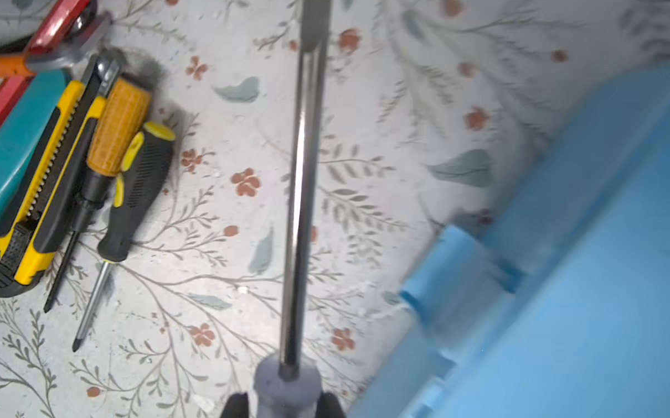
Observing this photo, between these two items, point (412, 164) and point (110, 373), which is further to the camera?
point (110, 373)

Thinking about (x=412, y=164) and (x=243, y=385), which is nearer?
(x=412, y=164)

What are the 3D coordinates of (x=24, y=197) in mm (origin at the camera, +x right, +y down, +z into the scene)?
(-193, -7, 207)

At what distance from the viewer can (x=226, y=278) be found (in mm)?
225

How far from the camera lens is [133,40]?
20.7 centimetres

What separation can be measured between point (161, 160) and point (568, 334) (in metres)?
0.24

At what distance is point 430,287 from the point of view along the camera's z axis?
21.0 centimetres

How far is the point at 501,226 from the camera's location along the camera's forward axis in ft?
0.68

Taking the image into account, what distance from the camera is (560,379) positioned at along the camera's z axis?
0.735ft

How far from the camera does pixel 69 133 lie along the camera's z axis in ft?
0.69

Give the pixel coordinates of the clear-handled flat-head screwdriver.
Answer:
(304, 178)

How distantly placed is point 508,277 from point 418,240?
0.222 ft

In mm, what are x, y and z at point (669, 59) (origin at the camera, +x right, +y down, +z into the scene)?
(158, -68, 203)

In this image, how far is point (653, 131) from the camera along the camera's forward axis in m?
0.14

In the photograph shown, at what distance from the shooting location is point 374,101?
0.21 metres

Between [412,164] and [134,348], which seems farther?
[134,348]

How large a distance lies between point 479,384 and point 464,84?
15.6 centimetres
